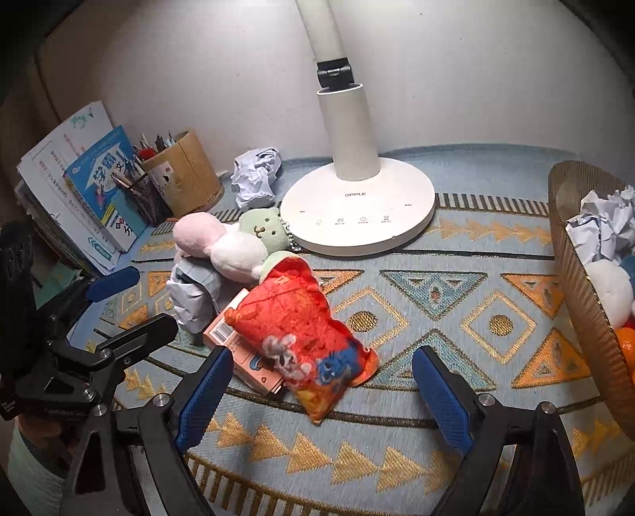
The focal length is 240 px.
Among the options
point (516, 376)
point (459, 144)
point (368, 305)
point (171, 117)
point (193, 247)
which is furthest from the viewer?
point (171, 117)

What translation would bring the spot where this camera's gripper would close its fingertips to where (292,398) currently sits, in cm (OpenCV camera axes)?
(-1.9, 3.7, 1.2)

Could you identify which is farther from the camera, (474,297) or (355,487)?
(474,297)

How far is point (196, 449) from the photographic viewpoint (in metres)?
0.128

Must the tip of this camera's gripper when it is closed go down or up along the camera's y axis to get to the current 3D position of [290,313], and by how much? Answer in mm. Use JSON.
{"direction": "up", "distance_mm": 20}

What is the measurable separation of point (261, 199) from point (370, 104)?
17.5cm

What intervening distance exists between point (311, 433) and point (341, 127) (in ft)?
0.809

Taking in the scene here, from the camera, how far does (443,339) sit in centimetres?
13.9

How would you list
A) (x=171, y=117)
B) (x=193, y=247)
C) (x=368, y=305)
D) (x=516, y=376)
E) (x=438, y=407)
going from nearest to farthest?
1. (x=438, y=407)
2. (x=516, y=376)
3. (x=193, y=247)
4. (x=368, y=305)
5. (x=171, y=117)

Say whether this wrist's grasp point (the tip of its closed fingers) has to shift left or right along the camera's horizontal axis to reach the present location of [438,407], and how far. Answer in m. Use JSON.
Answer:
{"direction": "right", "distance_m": 0.047}

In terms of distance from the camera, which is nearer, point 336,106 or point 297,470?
point 297,470

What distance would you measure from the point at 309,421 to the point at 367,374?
45mm

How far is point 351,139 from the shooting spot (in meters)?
0.206

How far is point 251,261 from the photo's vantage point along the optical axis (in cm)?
15.1

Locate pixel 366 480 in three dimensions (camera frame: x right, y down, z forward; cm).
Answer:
(2.5, 11.0, 10.0)

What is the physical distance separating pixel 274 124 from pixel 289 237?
186mm

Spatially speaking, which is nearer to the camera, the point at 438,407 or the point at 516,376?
the point at 438,407

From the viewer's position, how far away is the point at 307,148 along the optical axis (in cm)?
29.8

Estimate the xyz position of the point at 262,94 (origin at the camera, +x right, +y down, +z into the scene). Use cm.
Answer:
(-7.5, -24.1, 24.1)

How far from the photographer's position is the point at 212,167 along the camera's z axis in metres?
0.317

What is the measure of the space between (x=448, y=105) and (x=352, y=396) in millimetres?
310

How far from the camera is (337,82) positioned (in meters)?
0.166

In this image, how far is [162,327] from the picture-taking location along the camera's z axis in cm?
11.5

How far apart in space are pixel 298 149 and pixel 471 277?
0.888 ft

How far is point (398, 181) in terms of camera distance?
223 mm

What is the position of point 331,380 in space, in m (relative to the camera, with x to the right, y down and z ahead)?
(0.006, 0.052, 0.122)

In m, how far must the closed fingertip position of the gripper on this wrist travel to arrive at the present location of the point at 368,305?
0.055
